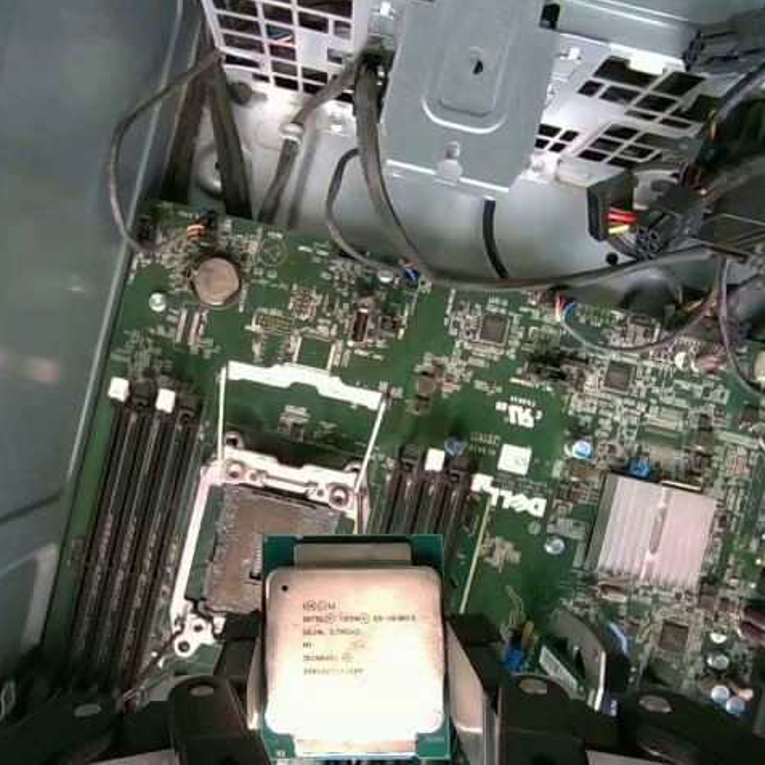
[request] For my lab report, what is the width of the finned heatsink?
[reply] 4.6 cm.
[request] Tell me how far into the scene the cpu cover sits, measured from the camera.
[reply] 27.9 cm.
[request] Give the 3D distance separating the finned heatsink seen at (651, 533) and the cpu cover seen at (300, 382).
[reply] 16.3 cm.
